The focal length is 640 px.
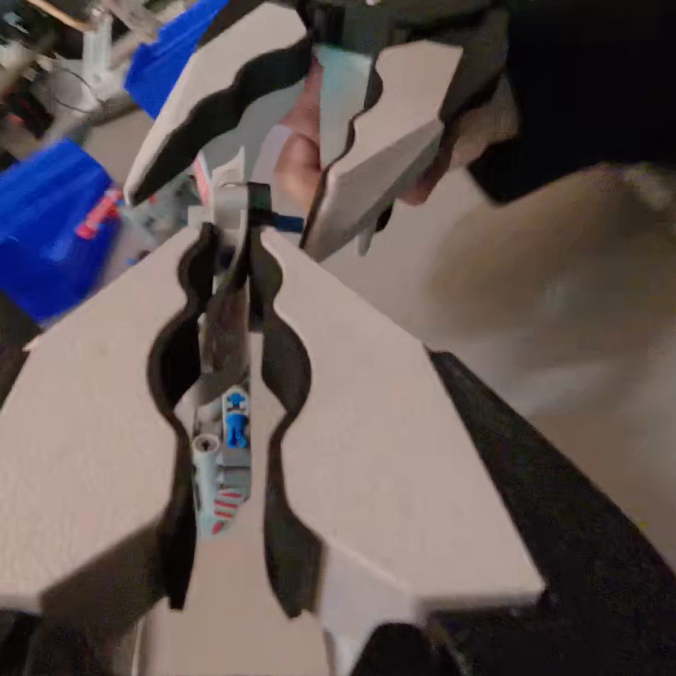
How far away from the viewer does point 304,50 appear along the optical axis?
8.39 inches

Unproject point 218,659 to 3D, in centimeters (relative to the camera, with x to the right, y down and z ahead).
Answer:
(-5.4, 13.5, 27.3)

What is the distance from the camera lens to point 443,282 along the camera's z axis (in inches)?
14.67

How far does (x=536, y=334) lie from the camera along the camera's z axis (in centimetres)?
32.0

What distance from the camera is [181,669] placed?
0.910ft

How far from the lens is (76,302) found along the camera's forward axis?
587 millimetres

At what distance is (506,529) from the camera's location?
0.076 meters

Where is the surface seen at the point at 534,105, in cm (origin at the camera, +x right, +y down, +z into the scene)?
(8.6, -11.0, 30.7)

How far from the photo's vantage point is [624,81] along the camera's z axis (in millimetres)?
306

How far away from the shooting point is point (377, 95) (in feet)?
0.680

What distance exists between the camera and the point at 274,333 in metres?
0.107
